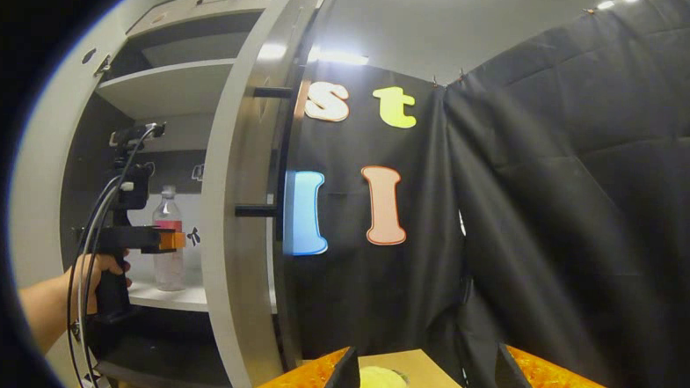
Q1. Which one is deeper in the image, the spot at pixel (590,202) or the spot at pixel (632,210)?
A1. The spot at pixel (590,202).

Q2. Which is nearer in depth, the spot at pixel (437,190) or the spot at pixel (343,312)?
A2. The spot at pixel (343,312).

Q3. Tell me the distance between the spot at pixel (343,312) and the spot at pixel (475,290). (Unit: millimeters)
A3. 481 millimeters.

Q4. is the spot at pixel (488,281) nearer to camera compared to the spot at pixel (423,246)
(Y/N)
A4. Y.

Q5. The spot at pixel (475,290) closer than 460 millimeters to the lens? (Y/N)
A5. N.

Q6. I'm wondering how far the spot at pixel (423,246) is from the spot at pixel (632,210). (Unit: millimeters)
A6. 692 millimeters.

